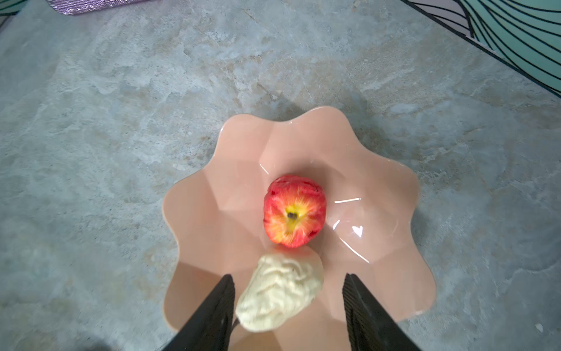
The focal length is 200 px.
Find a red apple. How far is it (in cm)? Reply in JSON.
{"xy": [294, 206], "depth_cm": 17.8}
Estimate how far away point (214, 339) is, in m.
0.074
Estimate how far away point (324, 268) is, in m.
0.228
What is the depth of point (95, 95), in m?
0.274
